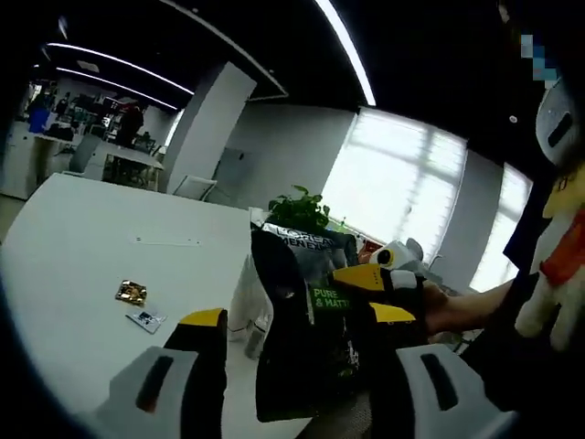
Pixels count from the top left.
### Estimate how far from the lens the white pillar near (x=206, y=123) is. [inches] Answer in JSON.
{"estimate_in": 94.9}

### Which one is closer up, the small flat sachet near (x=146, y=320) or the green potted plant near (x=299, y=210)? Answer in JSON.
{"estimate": "small flat sachet"}

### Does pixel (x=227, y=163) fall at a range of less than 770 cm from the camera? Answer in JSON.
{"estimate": true}

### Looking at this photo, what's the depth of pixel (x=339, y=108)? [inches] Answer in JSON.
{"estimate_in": 107.3}

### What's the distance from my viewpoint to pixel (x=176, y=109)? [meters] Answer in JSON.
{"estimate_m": 4.236}

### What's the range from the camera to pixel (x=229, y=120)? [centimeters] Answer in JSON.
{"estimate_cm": 272.7}

